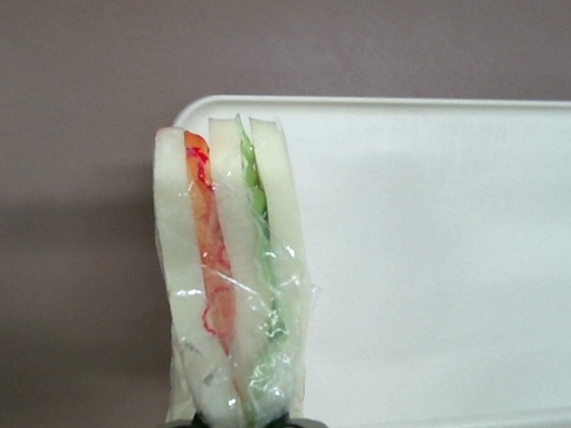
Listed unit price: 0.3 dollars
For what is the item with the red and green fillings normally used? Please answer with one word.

Eating

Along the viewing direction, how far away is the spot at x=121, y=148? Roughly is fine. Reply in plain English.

Looks like 12 inches.

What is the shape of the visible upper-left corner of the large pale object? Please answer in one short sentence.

The corner is rounded.

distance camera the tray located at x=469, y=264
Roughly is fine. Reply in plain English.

Roughly 13 inches from the viewpoint.

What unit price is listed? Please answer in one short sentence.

The listed unit price is 0.3 dollars.

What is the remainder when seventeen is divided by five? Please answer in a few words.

The remainder is two.

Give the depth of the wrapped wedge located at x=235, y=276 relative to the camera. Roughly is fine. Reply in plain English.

Its depth is about 5 inches.

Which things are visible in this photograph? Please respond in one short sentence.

A plastic-wrapped sandwich, a white tray and a brownish surface are visible.

